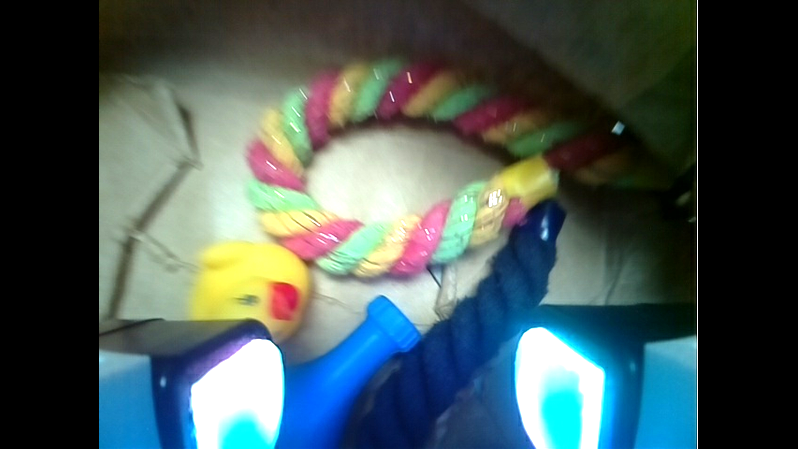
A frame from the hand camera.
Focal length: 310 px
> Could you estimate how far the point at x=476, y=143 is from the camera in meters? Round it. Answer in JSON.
{"result_m": 0.14}
